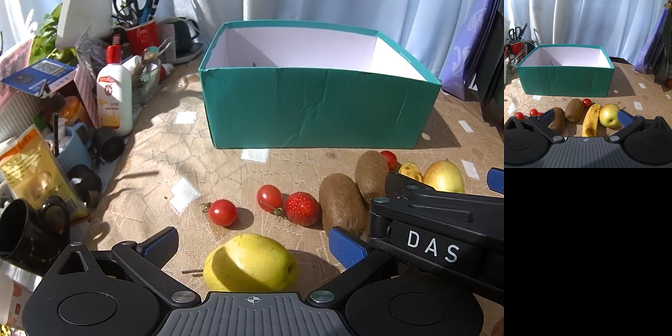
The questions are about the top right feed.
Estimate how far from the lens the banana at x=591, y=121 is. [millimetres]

213 millimetres

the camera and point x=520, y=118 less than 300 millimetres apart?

yes

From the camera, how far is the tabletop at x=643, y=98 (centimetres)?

33.7 centimetres

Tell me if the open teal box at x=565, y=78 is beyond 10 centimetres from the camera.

yes

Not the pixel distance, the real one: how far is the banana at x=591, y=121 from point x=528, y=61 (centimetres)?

29.7 centimetres

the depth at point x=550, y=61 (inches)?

17.6 inches

